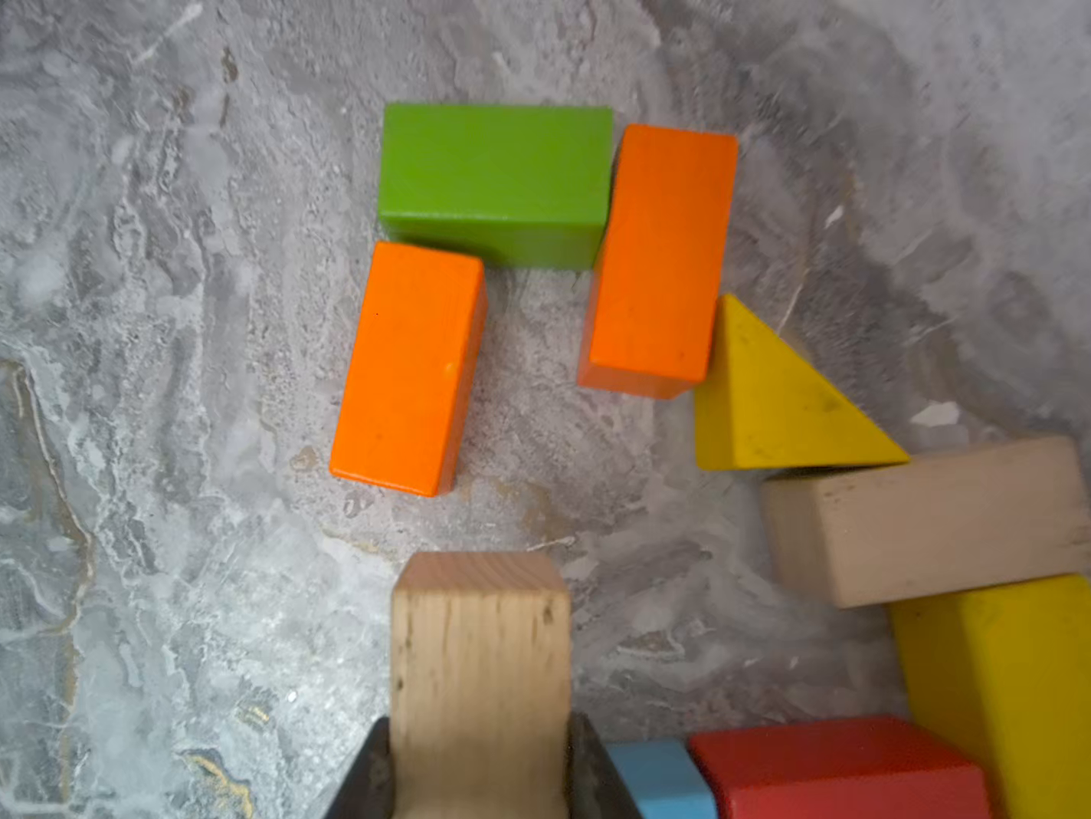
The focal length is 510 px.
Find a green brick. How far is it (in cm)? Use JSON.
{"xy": [494, 183], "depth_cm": 13.2}
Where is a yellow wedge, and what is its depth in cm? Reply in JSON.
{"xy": [773, 406], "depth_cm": 12.4}
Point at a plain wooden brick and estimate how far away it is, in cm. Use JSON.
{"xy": [479, 638], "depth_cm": 8.0}
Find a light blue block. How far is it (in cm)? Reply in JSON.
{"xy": [669, 805], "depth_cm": 12.3}
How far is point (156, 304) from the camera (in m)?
0.169
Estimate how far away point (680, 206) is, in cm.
12.8
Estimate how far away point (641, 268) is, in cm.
12.8
